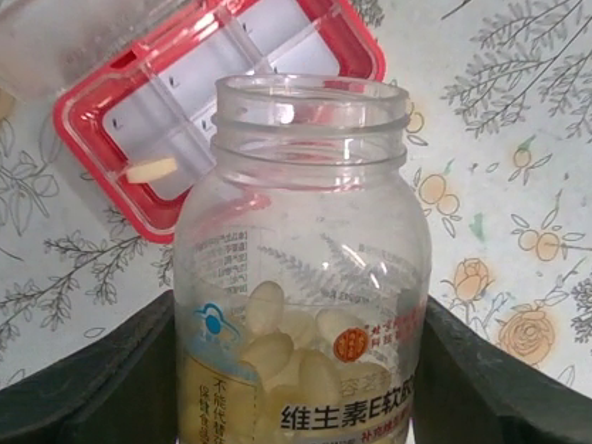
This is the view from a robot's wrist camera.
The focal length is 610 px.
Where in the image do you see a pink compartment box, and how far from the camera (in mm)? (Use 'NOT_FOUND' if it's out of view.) (x=128, y=213), 224 mm
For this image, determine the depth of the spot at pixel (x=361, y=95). 97 mm.
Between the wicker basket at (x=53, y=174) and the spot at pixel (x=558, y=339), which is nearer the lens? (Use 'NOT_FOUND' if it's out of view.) NOT_FOUND
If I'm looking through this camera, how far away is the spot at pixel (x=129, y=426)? 95 mm.
